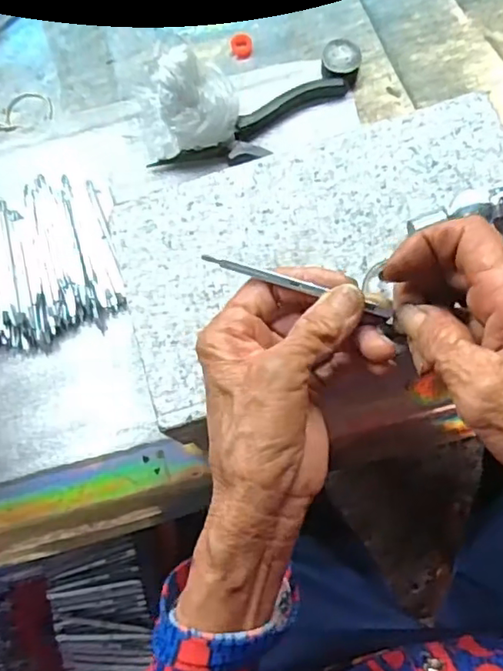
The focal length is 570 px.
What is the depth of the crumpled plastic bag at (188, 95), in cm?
41.3
